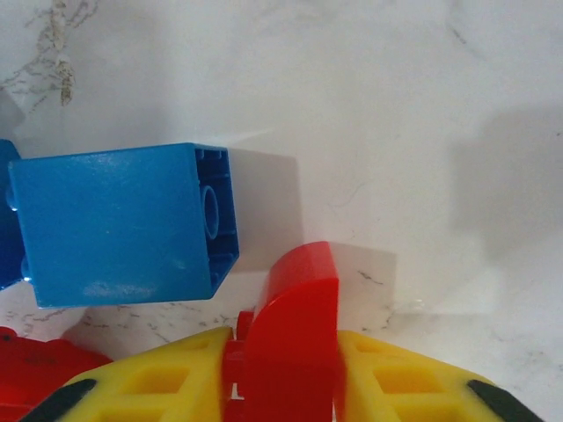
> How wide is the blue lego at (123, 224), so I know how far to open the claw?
0.032 metres
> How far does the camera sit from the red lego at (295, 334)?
0.072 metres
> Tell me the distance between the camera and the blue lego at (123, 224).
0.070 metres
